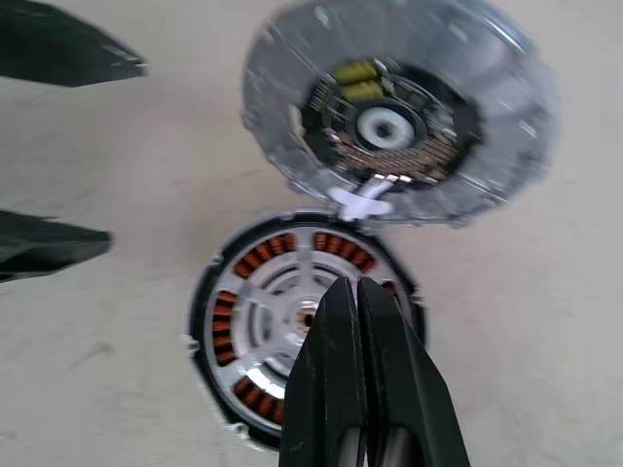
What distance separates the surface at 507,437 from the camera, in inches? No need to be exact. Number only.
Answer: 7
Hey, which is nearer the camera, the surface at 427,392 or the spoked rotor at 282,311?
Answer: surface at 427,392
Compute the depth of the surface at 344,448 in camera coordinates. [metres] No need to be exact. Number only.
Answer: 0.06
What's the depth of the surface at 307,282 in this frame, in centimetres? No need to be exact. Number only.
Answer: 13
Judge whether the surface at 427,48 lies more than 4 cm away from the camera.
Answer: Yes
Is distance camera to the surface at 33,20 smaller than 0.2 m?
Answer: Yes
